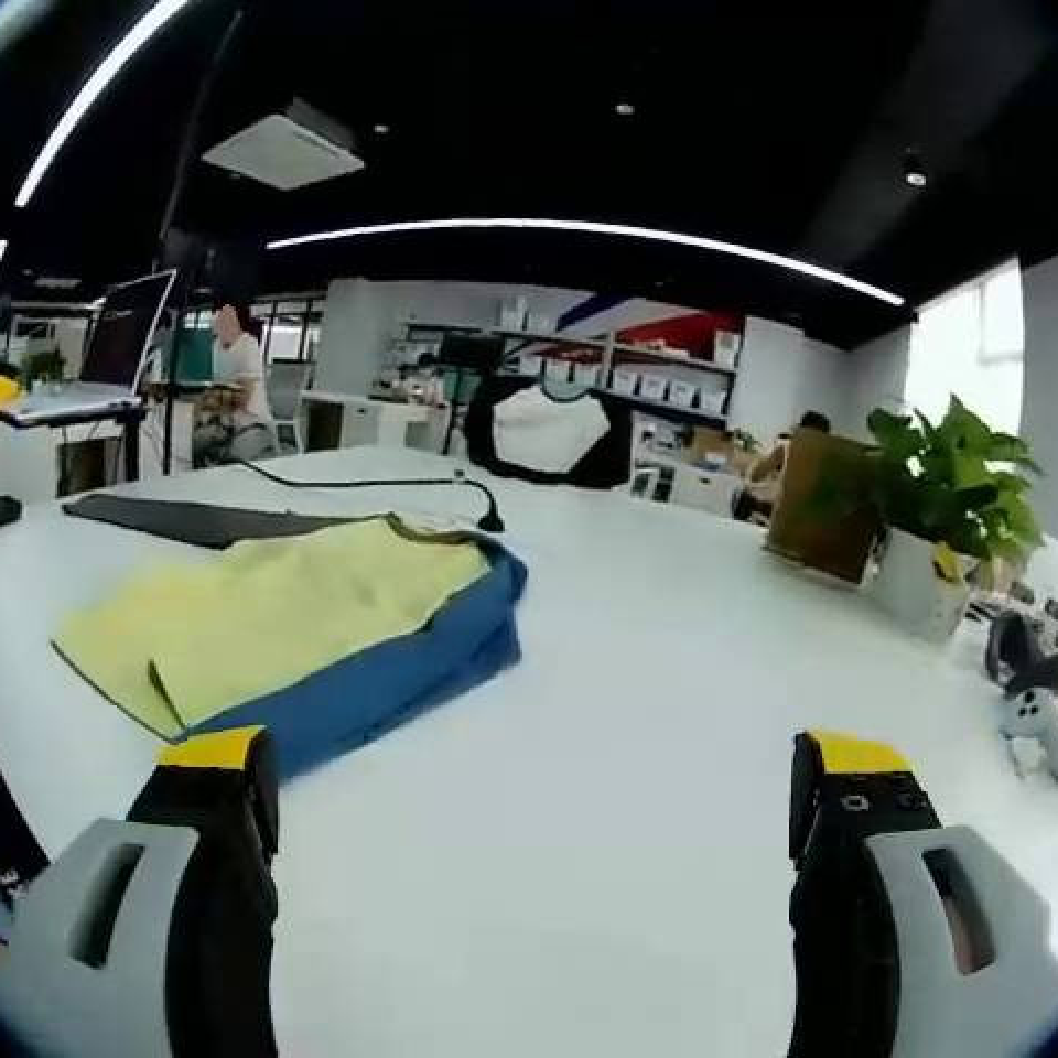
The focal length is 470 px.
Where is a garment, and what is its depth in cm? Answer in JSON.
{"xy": [607, 463], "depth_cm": 119.8}
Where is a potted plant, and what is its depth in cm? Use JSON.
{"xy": [929, 516], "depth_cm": 48.8}
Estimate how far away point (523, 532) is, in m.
0.65
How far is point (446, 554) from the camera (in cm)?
49.5
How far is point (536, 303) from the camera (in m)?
5.28
